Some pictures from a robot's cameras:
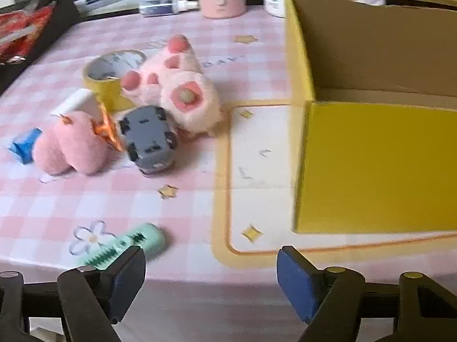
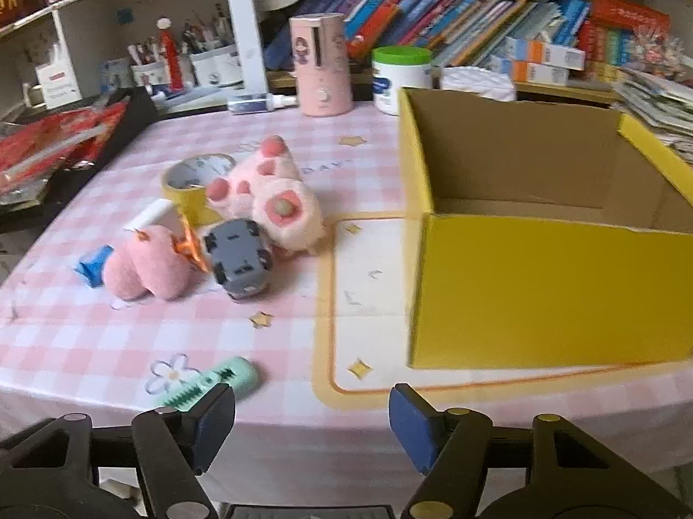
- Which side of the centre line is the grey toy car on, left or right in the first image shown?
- Left.
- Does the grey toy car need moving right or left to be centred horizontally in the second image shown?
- Right.
